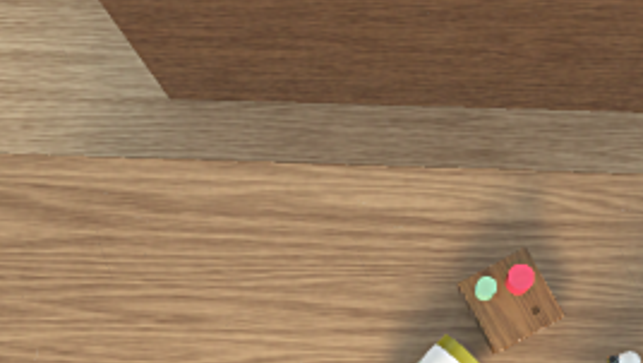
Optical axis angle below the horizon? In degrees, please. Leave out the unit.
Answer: 72
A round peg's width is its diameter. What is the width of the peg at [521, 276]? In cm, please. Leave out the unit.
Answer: 2.7
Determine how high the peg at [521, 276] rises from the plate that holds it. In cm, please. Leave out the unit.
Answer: 3.3
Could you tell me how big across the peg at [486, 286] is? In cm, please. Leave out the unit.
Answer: 2.1
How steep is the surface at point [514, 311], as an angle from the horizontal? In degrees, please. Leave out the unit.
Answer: 0
